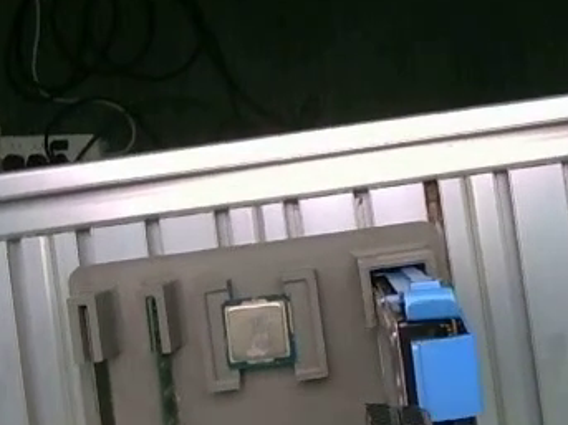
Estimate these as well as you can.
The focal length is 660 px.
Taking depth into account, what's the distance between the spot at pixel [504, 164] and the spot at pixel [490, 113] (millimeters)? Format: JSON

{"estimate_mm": 30}

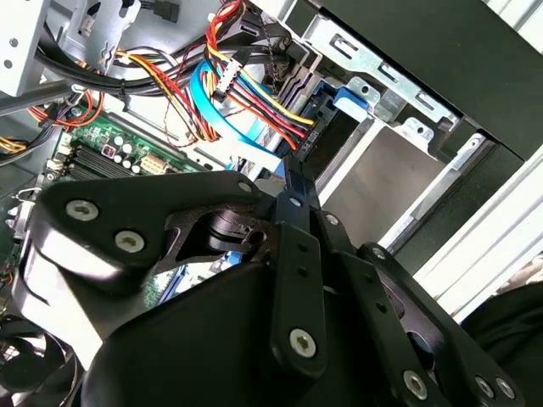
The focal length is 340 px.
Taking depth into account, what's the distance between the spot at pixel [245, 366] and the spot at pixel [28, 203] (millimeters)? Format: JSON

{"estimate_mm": 332}

